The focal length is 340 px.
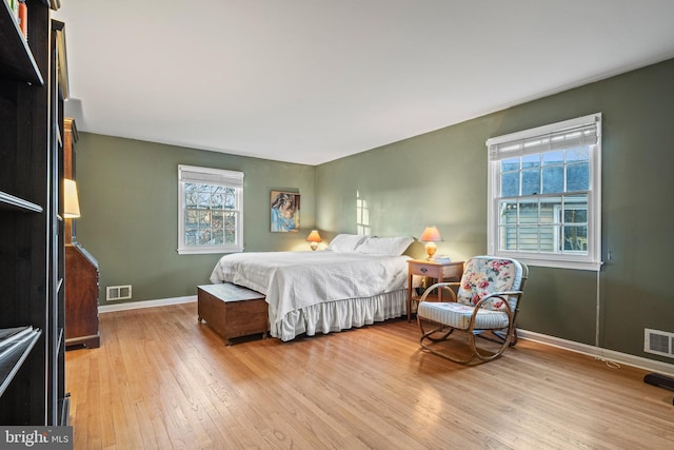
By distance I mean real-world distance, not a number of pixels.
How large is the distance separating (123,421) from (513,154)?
13.4 ft

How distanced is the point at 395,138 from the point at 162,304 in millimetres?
4279

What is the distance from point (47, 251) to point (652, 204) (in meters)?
3.94

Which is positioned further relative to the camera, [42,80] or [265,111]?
[265,111]

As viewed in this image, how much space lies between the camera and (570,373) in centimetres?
271

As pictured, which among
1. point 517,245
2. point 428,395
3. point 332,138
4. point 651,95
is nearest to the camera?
point 428,395

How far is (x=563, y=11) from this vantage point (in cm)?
209

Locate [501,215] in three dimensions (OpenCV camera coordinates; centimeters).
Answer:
(189, -11, 386)

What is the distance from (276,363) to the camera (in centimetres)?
290

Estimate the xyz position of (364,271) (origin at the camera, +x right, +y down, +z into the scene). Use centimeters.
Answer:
(33, 55, 402)

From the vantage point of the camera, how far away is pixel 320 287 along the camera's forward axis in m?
3.65

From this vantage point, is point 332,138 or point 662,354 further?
point 332,138

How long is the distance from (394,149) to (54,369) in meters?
4.66

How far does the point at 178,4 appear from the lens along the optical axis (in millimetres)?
2027

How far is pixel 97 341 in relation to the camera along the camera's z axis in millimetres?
3279

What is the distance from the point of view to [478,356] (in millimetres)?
2906

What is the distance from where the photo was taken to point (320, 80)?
10.0ft

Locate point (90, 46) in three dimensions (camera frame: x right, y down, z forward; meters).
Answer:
(-1.82, -1.31, 2.48)

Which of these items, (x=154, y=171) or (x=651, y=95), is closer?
(x=651, y=95)

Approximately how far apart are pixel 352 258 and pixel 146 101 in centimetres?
288

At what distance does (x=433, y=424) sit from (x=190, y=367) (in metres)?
1.97

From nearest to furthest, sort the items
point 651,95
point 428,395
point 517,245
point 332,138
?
point 428,395
point 651,95
point 517,245
point 332,138

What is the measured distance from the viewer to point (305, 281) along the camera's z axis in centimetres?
355
